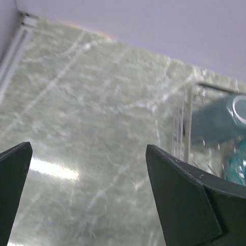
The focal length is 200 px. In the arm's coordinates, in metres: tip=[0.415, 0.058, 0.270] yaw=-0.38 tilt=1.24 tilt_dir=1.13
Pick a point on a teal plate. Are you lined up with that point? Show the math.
Teal plate: at (245, 164)
Going straight down, the gripper lands at: (70, 178)
Gap right in the image ~ 0.347 m
Gap up in the image ~ 0.032 m
Image right, in the arm's axes = (cos(yaw), sin(yaw)) = (cos(-0.38), sin(-0.38)) = (0.929, -0.371)
Image up, in the arm's axes = (-sin(yaw), cos(yaw)) = (0.371, 0.929)
Move = gap right * image right + gap up * image up = 0.347 * (0.929, -0.371) + 0.032 * (0.371, 0.929) = (0.334, -0.099) m
New position = tip + move = (0.415, 0.058) + (0.334, -0.099) = (0.749, -0.041) m
Length of the move = sqrt(0.334**2 + (-0.099)**2) = 0.348 m
Lined up (within 0.02 m)? 0.348 >= 0.02, so no
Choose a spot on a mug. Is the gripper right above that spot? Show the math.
Mug: at (220, 123)
Going straight down, the gripper lands at: (70, 178)
Gap right in the image ~ 0.252 m
Gap up in the image ~ 0.090 m
Image right, in the arm's axes = (cos(yaw), sin(yaw)) = (cos(-0.38), sin(-0.38)) = (0.929, -0.371)
Image up, in the arm's axes = (-sin(yaw), cos(yaw)) = (0.371, 0.929)
Move = gap right * image right + gap up * image up = 0.252 * (0.929, -0.371) + 0.090 * (0.371, 0.929) = (0.267, -0.010) m
New position = tip + move = (0.415, 0.058) + (0.267, -0.010) = (0.682, 0.048) m
Length of the move = sqrt(0.267**2 + (-0.010)**2) = 0.267 m
Lined up (within 0.02 m)? 0.267 >= 0.02, so no
